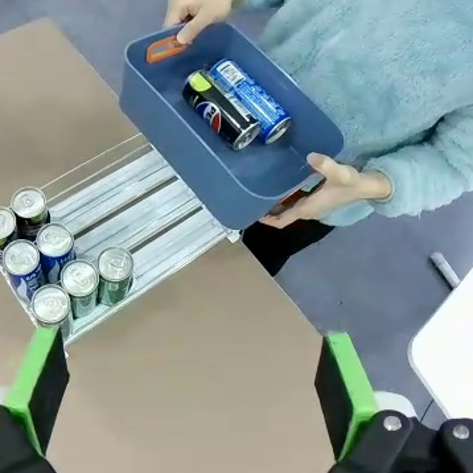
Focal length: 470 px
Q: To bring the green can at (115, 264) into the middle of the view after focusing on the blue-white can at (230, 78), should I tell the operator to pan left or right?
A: Left
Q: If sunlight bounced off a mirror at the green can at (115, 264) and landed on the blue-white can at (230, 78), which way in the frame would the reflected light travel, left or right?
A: Right
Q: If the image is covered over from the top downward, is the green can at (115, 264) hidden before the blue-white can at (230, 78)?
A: No
